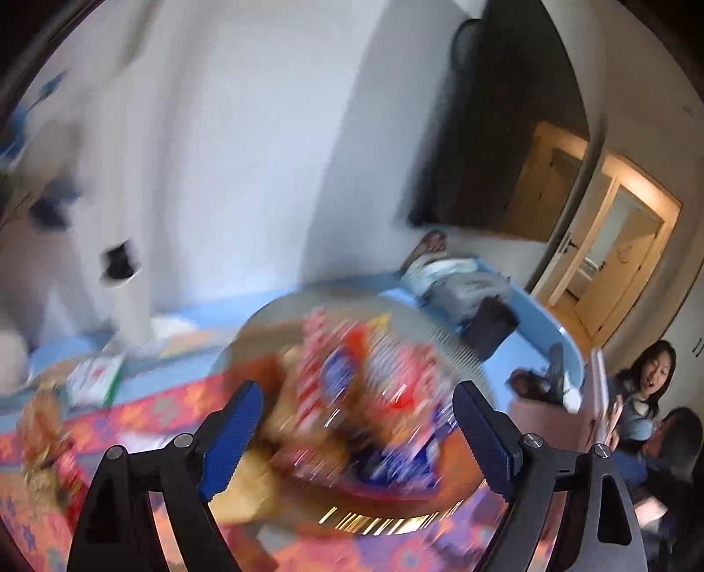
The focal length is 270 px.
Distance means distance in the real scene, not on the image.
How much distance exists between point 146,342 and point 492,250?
2.947 feet

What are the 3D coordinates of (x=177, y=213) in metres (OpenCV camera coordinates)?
(-0.202, -0.111, 0.250)

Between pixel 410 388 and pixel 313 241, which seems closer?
pixel 410 388

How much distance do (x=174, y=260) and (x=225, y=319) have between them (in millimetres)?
108

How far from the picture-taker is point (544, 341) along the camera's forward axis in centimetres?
49.4

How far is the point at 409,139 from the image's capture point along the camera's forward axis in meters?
0.362

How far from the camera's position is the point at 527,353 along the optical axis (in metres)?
0.497

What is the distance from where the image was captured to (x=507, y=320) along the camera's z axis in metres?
0.391

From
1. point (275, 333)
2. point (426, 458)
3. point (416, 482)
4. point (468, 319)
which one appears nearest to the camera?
point (416, 482)

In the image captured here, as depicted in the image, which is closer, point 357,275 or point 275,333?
point 275,333

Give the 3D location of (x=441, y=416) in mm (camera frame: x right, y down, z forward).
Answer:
(86, 105, 242)

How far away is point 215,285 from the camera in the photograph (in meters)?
0.348

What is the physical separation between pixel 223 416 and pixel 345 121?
353 mm

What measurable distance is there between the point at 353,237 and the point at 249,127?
0.834 feet

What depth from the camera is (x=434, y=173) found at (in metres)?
0.323

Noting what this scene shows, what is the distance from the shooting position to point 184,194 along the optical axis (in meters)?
0.240

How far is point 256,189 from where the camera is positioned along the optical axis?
294 millimetres
